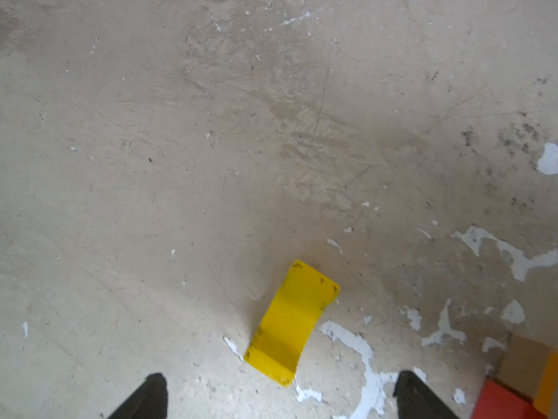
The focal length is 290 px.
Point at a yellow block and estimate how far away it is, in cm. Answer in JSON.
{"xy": [291, 323], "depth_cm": 16.8}
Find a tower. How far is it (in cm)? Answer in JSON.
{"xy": [554, 414], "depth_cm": 12.9}
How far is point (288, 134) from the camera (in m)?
0.192
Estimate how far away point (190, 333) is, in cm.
18.0
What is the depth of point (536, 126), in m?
0.191
